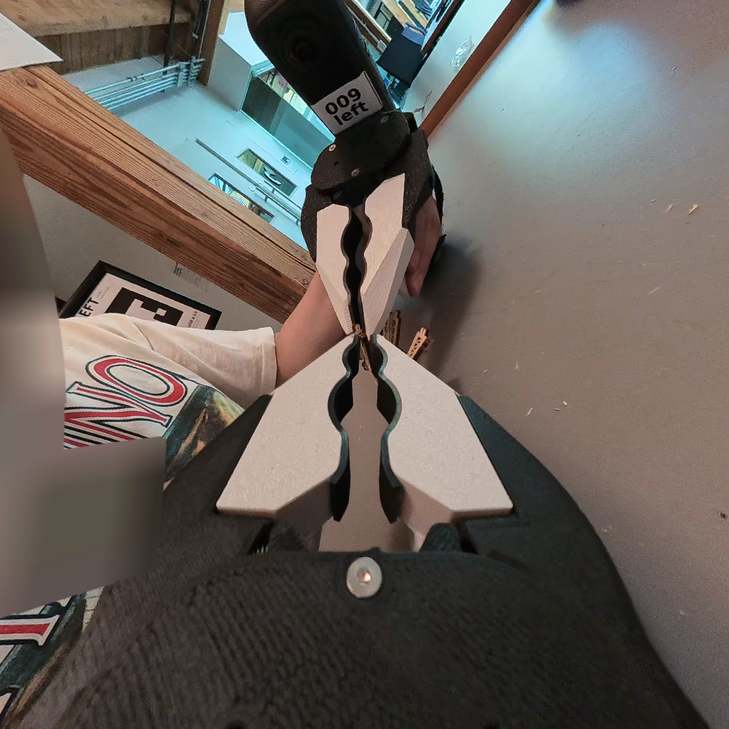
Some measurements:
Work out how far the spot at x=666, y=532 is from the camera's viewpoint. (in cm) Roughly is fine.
8 centimeters
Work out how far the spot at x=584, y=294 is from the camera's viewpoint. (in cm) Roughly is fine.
13 centimeters
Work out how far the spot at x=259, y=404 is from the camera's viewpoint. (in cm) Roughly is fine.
9 centimeters
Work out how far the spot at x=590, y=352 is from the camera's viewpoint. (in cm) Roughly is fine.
12 centimeters
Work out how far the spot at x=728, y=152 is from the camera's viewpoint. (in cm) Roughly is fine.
11 centimeters
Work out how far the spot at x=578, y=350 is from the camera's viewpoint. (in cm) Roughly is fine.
12 centimeters
